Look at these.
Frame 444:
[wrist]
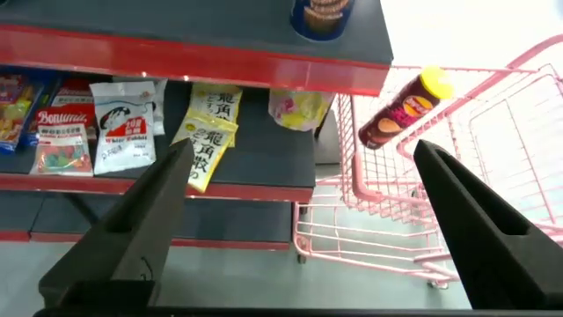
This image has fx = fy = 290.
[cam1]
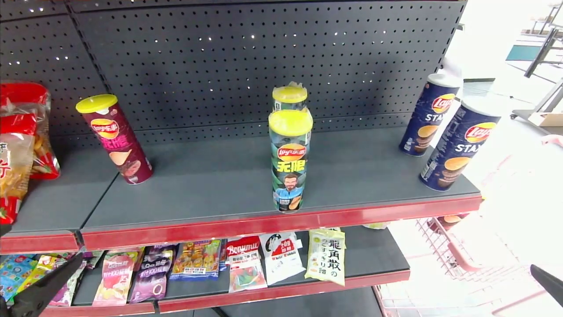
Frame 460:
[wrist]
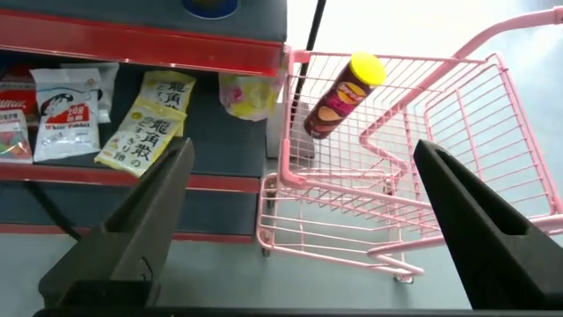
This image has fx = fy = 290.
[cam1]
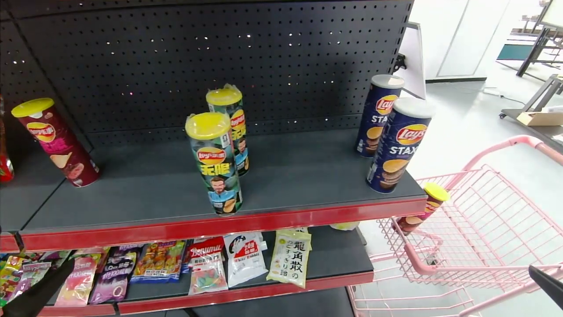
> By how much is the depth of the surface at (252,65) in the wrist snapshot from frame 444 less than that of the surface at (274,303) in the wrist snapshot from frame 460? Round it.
28 inches.
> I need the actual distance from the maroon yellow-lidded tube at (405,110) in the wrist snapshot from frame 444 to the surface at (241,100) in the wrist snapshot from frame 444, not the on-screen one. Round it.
17 inches.
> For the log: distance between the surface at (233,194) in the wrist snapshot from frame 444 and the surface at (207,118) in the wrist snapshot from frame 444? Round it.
8 inches.
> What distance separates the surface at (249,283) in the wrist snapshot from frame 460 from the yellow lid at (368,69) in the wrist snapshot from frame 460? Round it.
35 inches.
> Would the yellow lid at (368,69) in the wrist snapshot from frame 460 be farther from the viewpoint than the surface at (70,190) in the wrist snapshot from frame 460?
No.
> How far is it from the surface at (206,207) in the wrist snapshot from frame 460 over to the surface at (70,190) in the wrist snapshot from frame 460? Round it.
18 inches.
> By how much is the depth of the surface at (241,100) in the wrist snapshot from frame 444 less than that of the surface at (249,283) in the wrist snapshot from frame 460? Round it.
11 inches.
